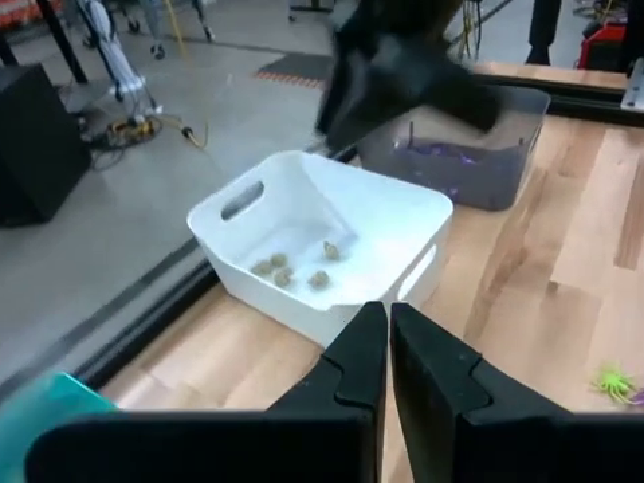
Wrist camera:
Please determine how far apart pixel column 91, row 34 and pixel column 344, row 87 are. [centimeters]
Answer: 340.1 cm
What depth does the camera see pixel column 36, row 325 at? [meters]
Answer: 1.655 m
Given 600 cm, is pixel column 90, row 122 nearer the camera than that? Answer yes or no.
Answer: yes
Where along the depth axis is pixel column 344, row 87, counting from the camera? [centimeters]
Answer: 29.9 cm
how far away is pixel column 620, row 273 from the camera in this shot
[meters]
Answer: 0.362 m
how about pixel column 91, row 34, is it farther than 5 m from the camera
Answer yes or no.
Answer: no
